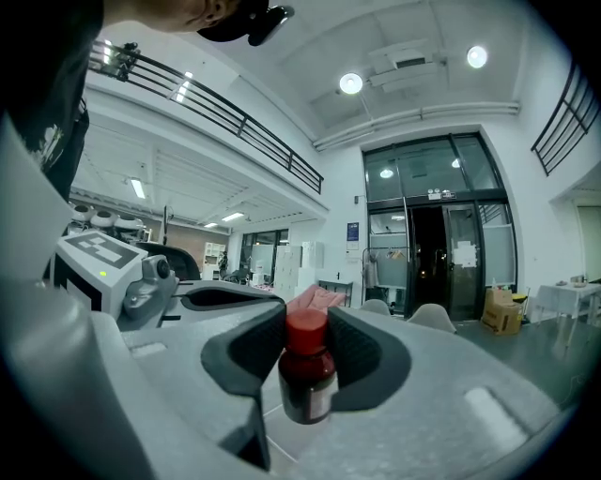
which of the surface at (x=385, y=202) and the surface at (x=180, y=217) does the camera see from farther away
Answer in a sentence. When the surface at (x=385, y=202) and the surface at (x=180, y=217) are compared by camera distance, the farther is the surface at (x=180, y=217).
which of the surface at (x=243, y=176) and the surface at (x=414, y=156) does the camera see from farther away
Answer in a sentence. When the surface at (x=243, y=176) and the surface at (x=414, y=156) are compared by camera distance, the farther is the surface at (x=414, y=156).
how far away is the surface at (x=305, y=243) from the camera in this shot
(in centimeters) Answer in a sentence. The camera sees the surface at (x=305, y=243) at a depth of 366cm.
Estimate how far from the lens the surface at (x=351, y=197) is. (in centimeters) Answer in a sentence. From the viewpoint of this photo, the surface at (x=351, y=197) is 350cm away.
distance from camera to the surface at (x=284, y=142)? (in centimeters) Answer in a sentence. In camera coordinates, the surface at (x=284, y=142) has a depth of 305cm.
